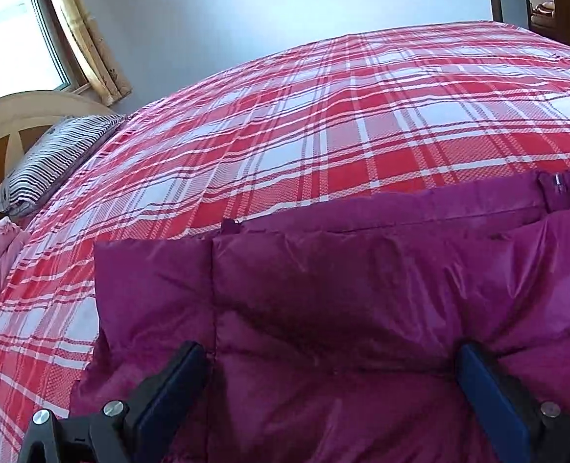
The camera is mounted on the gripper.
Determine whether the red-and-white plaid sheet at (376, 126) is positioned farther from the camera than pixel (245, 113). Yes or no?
No
